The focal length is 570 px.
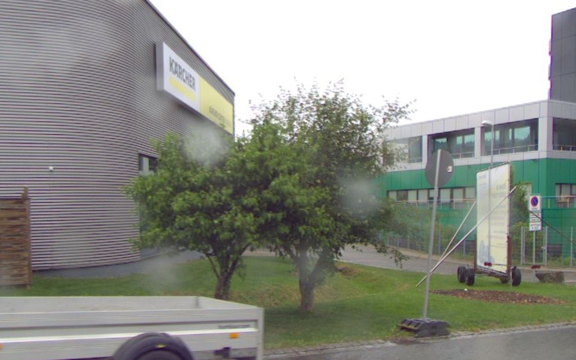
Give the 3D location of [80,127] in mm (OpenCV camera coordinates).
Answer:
(-5463, -1347, 14718)

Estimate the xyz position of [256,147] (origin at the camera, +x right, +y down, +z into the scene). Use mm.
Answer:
(-534, -504, 9400)

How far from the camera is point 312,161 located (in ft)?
34.8

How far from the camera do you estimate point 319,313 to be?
422 inches

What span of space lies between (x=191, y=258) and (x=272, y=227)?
12.3 m

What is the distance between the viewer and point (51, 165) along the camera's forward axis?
1418cm

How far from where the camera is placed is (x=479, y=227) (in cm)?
2290

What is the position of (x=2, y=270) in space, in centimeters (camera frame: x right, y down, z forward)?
(-608, 181, 1147)

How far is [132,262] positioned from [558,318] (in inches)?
426

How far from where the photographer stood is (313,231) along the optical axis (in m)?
9.66

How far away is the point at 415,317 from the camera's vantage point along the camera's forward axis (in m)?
9.59

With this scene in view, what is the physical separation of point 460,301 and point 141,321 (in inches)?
388

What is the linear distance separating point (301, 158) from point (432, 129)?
152ft

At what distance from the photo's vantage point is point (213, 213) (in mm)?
8583

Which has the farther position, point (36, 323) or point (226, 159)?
point (226, 159)

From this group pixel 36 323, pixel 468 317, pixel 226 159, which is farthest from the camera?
pixel 468 317

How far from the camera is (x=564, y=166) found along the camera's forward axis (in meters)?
47.8

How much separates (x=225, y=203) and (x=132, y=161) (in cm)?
807

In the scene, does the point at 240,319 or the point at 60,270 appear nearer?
the point at 240,319

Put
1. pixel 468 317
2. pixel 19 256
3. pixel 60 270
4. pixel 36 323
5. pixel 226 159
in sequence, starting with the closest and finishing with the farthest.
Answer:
pixel 36 323
pixel 226 159
pixel 468 317
pixel 19 256
pixel 60 270

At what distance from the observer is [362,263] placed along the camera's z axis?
1219 inches

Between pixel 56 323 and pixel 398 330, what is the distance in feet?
21.0
